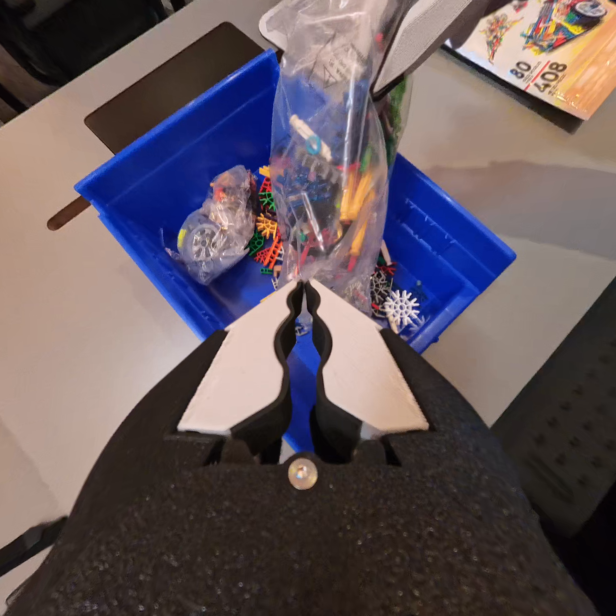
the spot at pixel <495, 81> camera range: 35.3 cm
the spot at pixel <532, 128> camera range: 33.8 cm
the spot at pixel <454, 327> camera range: 28.5 cm
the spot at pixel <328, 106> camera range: 12.5 cm
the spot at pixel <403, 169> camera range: 21.4 cm
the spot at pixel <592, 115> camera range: 34.0 cm
